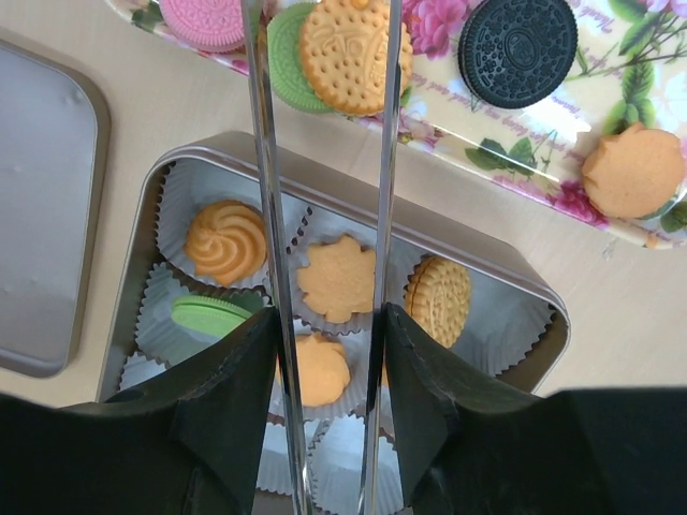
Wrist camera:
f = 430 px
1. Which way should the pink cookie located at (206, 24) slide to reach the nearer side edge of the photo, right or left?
left
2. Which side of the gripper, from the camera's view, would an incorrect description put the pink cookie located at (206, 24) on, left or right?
right
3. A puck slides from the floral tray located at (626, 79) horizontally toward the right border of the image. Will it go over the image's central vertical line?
no
